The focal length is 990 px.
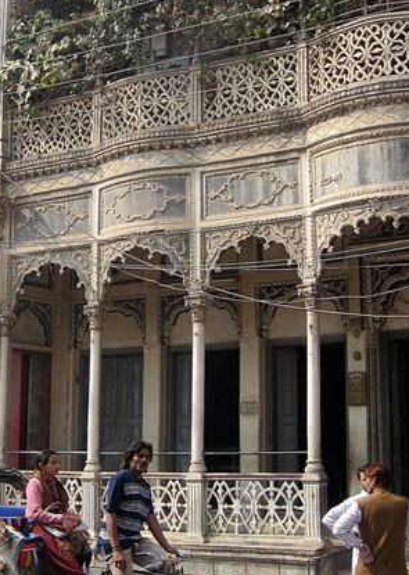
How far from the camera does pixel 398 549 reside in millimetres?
8087

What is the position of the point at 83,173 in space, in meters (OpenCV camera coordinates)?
(-1.73, -1.63, 14.14)

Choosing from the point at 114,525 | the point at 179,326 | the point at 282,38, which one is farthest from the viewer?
the point at 179,326

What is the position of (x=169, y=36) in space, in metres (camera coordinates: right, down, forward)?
(-0.52, -3.77, 14.74)

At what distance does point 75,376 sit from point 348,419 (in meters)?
4.87

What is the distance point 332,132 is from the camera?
38.8ft

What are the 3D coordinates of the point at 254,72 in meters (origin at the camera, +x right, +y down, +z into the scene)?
(0.65, -2.79, 12.78)

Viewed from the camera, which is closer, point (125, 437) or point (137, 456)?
point (137, 456)

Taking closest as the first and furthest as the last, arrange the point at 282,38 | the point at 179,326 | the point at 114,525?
the point at 114,525 → the point at 282,38 → the point at 179,326

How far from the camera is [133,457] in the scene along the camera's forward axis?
8.04 meters

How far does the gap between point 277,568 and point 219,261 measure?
498 centimetres

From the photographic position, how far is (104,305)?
13867 millimetres

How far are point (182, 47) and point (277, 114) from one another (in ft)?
7.79

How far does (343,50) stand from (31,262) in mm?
5542

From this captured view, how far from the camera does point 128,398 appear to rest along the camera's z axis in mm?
16003

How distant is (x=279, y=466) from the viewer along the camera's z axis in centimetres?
1445

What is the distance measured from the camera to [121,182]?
13.5m

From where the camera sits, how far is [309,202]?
12168 mm

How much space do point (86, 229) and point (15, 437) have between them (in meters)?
3.71

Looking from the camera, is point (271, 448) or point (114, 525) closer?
point (114, 525)

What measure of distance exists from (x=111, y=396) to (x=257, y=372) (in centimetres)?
281

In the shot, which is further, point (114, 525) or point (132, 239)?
point (132, 239)

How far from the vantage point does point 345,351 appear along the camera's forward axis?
45.8ft
